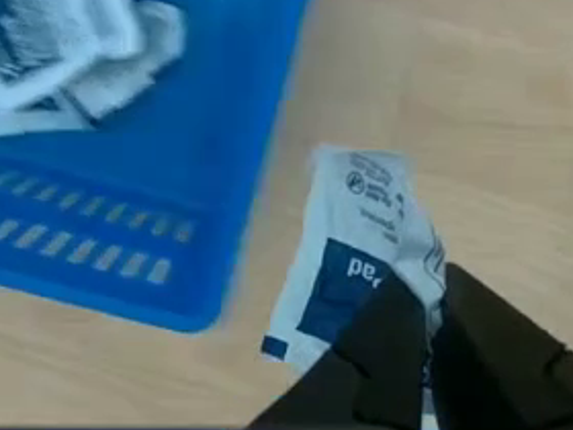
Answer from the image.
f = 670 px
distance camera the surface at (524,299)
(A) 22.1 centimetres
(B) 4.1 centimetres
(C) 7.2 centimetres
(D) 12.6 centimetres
(A)
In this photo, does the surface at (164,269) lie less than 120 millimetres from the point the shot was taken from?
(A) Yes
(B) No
(B)
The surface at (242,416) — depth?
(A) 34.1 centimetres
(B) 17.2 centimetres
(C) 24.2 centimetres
(C)
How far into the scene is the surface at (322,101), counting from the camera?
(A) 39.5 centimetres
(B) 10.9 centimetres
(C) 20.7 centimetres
(C)
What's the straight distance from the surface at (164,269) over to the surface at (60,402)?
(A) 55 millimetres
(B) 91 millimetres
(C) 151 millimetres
(B)
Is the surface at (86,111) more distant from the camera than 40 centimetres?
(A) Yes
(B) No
(B)
